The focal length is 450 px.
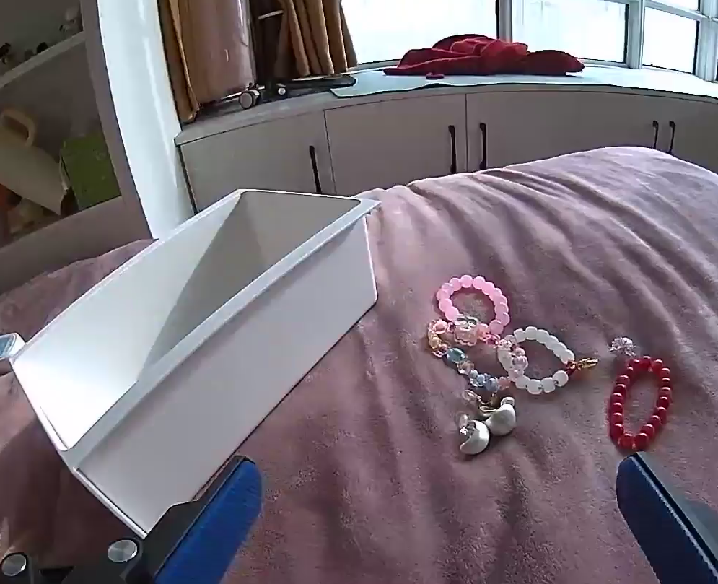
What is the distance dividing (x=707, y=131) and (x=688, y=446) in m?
1.516

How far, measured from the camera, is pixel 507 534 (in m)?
0.200

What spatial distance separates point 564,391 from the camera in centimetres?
27.6

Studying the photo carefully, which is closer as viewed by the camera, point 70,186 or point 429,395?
point 429,395

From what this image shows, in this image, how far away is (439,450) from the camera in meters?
0.259

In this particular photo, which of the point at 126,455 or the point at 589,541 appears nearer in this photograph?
the point at 589,541

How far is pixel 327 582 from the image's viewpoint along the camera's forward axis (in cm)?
19.9

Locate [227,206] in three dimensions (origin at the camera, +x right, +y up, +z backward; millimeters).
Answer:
(-135, 87, -434)

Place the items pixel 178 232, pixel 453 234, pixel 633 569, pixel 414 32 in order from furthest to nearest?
pixel 414 32 > pixel 453 234 > pixel 178 232 > pixel 633 569

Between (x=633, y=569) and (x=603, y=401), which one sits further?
(x=603, y=401)

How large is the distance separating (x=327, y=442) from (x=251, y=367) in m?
0.072

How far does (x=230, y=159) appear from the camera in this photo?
3.313 feet

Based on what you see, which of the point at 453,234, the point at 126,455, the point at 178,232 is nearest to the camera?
the point at 126,455

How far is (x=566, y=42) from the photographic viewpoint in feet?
5.086

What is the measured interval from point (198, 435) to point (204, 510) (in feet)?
0.641

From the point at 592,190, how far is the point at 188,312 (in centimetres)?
49.2

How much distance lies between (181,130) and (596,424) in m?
1.114

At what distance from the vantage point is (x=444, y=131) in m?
1.058

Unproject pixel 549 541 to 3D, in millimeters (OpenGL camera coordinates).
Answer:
(96, -130, -189)

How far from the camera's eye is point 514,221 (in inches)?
18.64

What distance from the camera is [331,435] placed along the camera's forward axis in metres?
0.284

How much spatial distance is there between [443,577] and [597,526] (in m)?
0.088

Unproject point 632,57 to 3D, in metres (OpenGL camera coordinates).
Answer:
(1.193, 1.141, -1.563)
